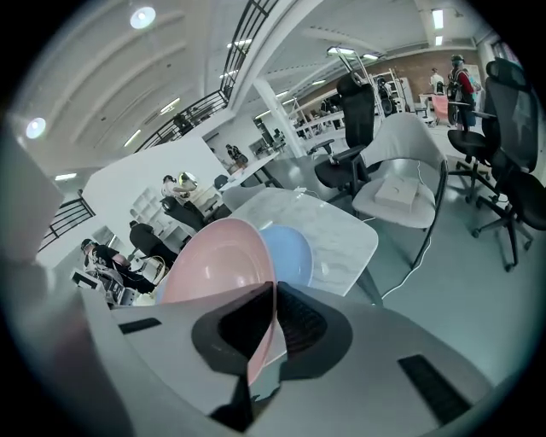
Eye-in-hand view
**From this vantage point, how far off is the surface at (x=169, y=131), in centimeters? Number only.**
353.0

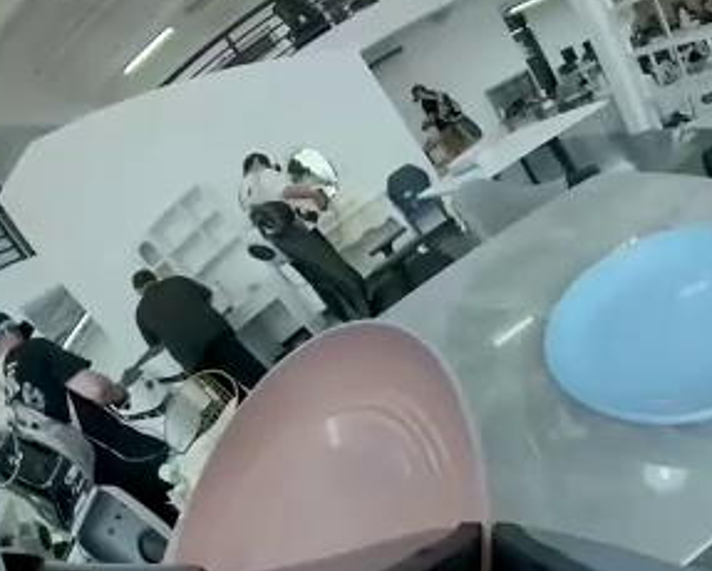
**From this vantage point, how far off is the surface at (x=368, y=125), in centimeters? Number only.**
379.6

